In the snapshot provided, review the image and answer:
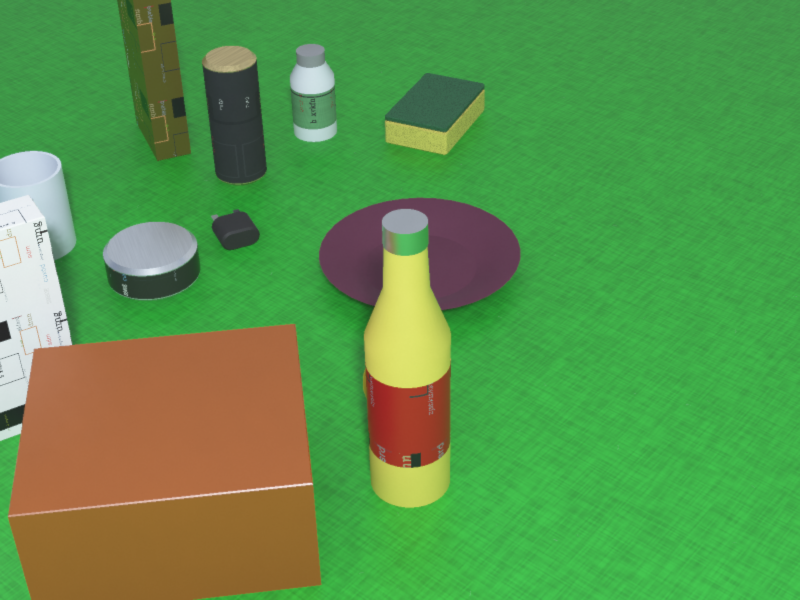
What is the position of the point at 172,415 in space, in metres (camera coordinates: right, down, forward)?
(-0.157, 0.080, 0.893)

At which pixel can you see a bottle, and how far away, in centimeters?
[313, 95], 136.1 centimeters

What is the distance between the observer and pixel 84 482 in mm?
841

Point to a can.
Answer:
(235, 114)

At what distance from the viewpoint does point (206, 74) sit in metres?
1.257

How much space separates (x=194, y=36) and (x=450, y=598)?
949 mm

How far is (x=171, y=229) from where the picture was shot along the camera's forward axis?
1197mm

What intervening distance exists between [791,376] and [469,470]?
28.9 centimetres

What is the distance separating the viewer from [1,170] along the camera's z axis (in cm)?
121.1

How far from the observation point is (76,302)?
1167 millimetres

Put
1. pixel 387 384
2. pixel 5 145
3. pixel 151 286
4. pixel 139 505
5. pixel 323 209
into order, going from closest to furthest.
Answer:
pixel 139 505 → pixel 387 384 → pixel 151 286 → pixel 323 209 → pixel 5 145

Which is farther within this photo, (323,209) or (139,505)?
(323,209)

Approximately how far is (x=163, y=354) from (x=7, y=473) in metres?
0.163

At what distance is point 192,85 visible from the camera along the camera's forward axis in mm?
1507

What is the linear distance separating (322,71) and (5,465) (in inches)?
22.03

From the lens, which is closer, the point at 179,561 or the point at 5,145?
the point at 179,561

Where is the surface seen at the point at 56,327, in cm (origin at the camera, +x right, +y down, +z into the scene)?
(-26.3, 2.1, 99.2)

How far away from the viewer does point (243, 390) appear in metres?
0.912

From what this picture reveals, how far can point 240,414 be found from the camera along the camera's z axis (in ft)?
2.926
